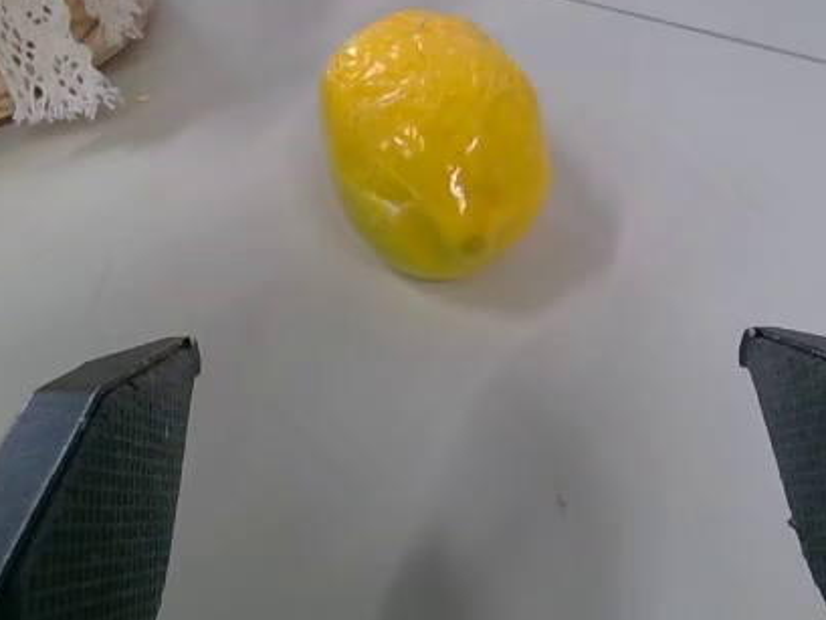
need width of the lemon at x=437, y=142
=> I'd put it at 5.0cm.
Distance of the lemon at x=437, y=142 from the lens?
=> The lemon at x=437, y=142 sits about 17.2cm away.
